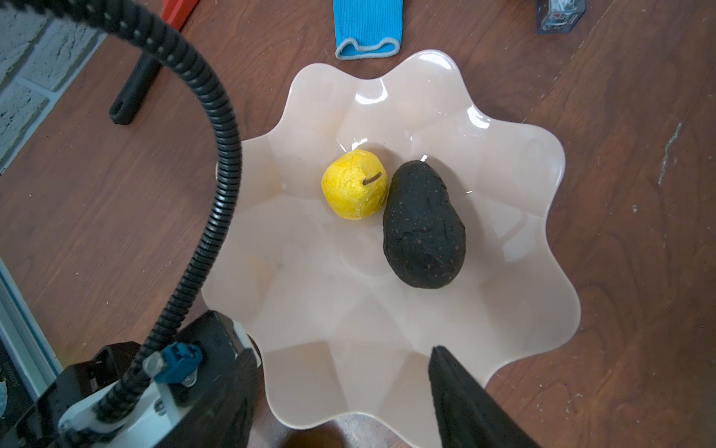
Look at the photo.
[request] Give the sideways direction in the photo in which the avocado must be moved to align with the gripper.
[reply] Left.
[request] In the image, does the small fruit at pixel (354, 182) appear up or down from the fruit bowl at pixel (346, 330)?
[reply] Up.
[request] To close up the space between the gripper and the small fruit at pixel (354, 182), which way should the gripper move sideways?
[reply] Right.
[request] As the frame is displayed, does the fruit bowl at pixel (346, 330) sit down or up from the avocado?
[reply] Down.
